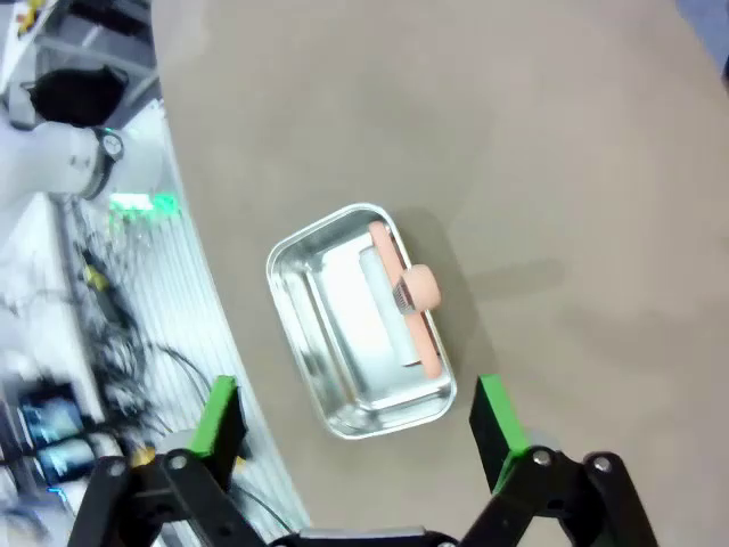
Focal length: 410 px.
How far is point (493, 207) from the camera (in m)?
0.35
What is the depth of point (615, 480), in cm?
7.9
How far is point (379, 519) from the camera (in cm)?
40.0
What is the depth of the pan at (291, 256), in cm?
34.6
